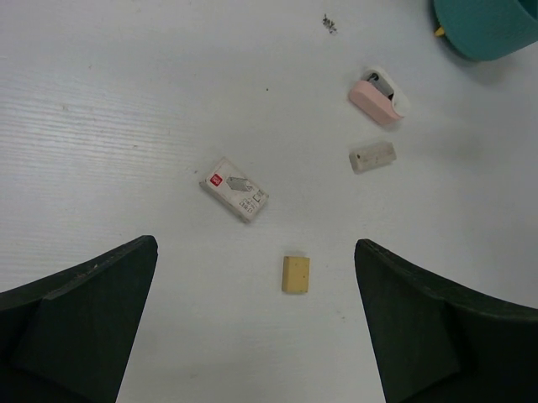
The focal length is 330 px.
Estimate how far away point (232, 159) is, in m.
0.302
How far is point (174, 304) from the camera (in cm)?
26.8
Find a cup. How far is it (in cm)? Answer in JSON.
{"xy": [492, 25], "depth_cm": 36.8}
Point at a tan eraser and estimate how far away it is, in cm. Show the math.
Position in the image: (295, 274)
Endpoints: (294, 294), (296, 255)
Size in pixels = sqrt((296 - 294)^2 + (294 - 255)^2) = 39 px
True size: about 3.5 cm
Depth = focal length * true size / size in pixels = 330 * 3.5 / 39 = 29.6 cm
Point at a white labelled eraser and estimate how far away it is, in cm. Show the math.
Position in the image: (235, 190)
Endpoints: (211, 170), (257, 211)
Size in pixels = sqrt((257 - 211)^2 + (211 - 170)^2) = 62 px
True size: about 5.4 cm
Depth = focal length * true size / size in pixels = 330 * 5.4 / 62 = 28.7 cm
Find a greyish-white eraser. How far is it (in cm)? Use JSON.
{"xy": [372, 156], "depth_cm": 34.9}
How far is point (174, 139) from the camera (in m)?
0.284
